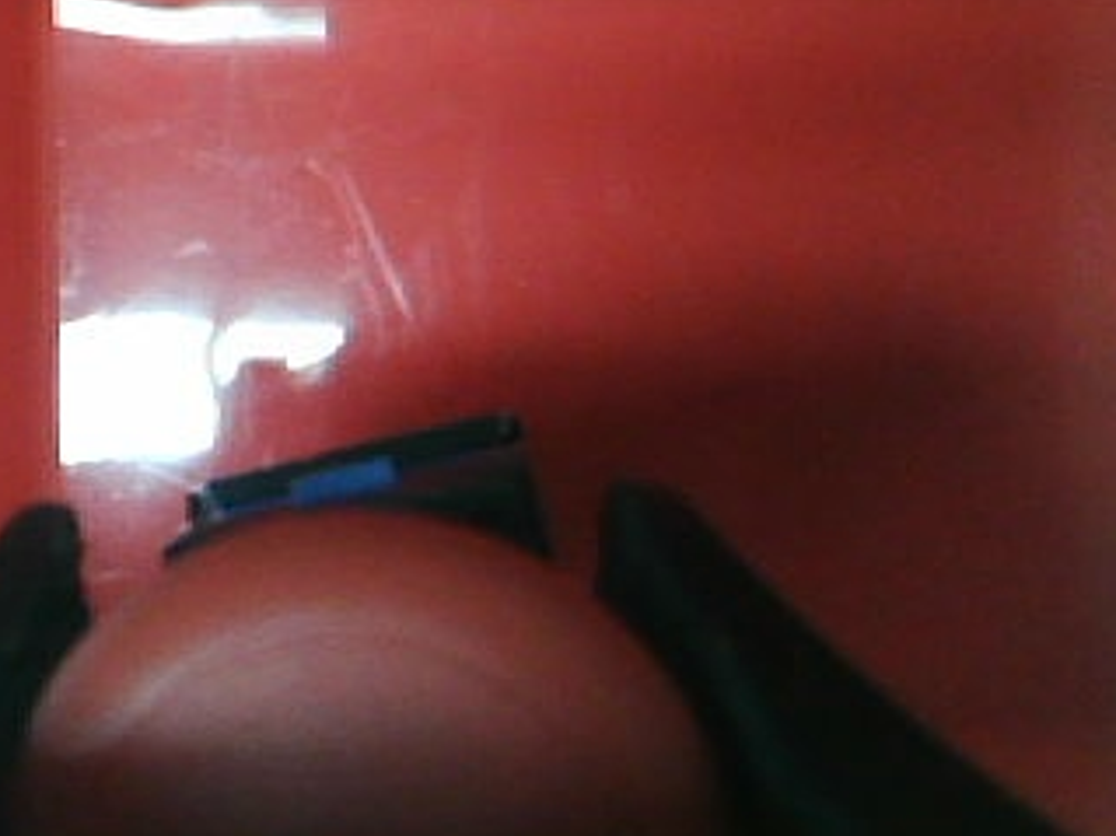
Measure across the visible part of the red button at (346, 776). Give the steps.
Actual span ≈ 3.4 cm
Opposite edges: (19, 776), (711, 776)
Span in the image = 711 - 19 = 692 px
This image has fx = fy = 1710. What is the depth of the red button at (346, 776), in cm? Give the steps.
Depth = focal length * actual span / span in the image = 1710 * 3.4 / 692 = 8.4 cm
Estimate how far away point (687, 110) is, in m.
0.178
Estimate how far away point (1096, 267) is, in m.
0.176
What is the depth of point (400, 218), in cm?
17.9
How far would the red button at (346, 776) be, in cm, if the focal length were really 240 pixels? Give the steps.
Depth = focal length * actual span / span in the image = 240 * 3.4 / 692 = 1.2 cm
